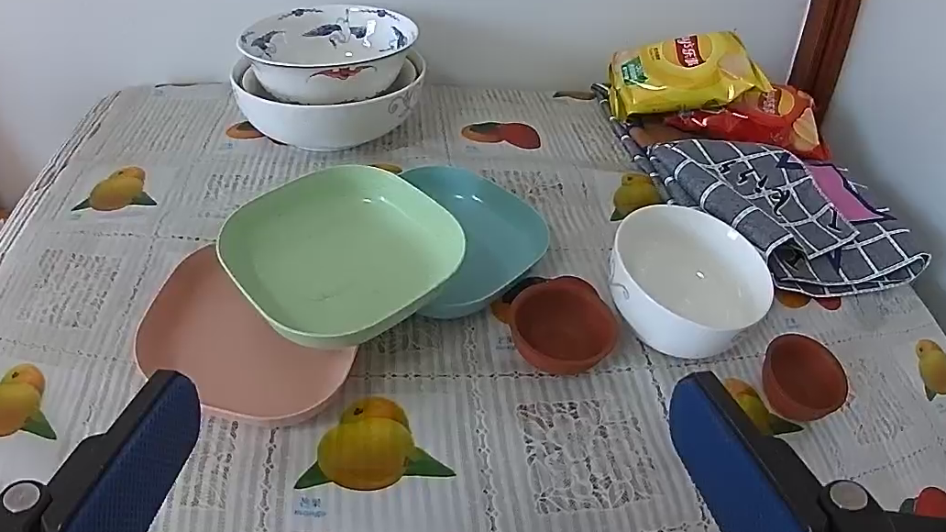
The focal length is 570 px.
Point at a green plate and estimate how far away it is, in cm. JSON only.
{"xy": [335, 254], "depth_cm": 37.4}
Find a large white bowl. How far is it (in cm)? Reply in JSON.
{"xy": [687, 279], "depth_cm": 39.6}
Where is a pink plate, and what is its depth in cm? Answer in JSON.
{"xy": [198, 328], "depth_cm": 34.3}
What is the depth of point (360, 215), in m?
0.398
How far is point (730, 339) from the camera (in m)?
0.317
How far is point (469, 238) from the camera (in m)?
0.443
